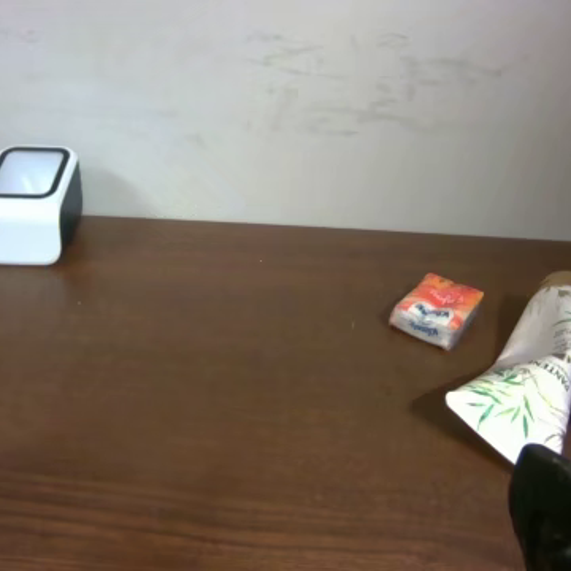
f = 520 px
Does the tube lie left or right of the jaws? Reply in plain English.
Right, no doubt.
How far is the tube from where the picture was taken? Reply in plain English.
Depth: 315mm.
